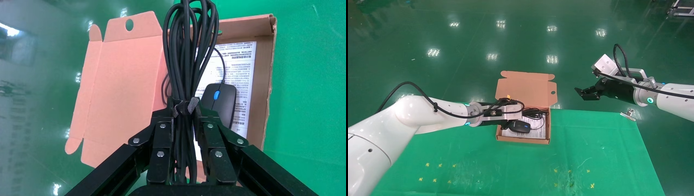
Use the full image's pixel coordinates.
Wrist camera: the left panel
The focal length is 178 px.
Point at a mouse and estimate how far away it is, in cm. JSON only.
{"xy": [220, 102], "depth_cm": 28.0}
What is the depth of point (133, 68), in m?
0.39
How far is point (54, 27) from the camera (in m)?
0.65
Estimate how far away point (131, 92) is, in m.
0.38
